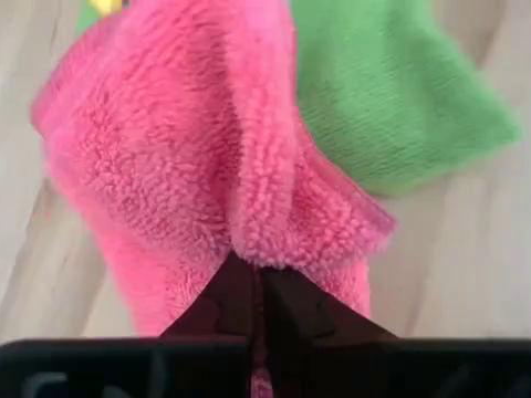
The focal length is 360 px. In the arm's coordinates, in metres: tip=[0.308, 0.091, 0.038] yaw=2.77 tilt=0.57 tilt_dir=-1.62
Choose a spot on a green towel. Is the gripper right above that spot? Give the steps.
Green towel: pixel (403, 114)
Spot straight below the gripper: (271, 263)
Offset right in the picture ≈ 0.054 m
Offset up in the picture ≈ 0.057 m
Picture right, in the arm's axes = (cos(yaw), sin(yaw)) = (cos(2.77), sin(2.77)) = (-0.932, 0.363)
Picture up, in the arm's axes = (-sin(yaw), cos(yaw)) = (-0.363, -0.932)
Move = offset right · picture right + offset up · picture up = 0.054 · (-0.932, 0.363) + 0.057 · (-0.363, -0.932) = (-0.071, -0.034) m
Goal = tip + move = (0.308, 0.091) + (-0.071, -0.034) = (0.237, 0.057) m
Distance to move = √((-0.071)² + (-0.034)²) = 0.079 m
Lined up (within 0.02 m)? 0.079 ≥ 0.02, so no
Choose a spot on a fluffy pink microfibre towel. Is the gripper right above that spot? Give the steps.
Fluffy pink microfibre towel: pixel (195, 176)
Spot straight below the gripper: (271, 263)
Offset right in the picture ≈ -0.016 m
Offset up in the picture ≈ 0.024 m
Picture right, in the arm's axes = (cos(yaw), sin(yaw)) = (cos(2.77), sin(2.77)) = (-0.932, 0.363)
Picture up, in the arm's axes = (-sin(yaw), cos(yaw)) = (-0.363, -0.932)
Move = offset right · picture right + offset up · picture up = -0.016 · (-0.932, 0.363) + 0.024 · (-0.363, -0.932) = (0.006, -0.028) m
Goal = tip + move = (0.308, 0.091) + (0.006, -0.028) = (0.314, 0.063) m
Distance to move = √(0.006² + (-0.028)²) = 0.029 m
Lined up (within 0.02 m)? 0.029 ≥ 0.02, so no
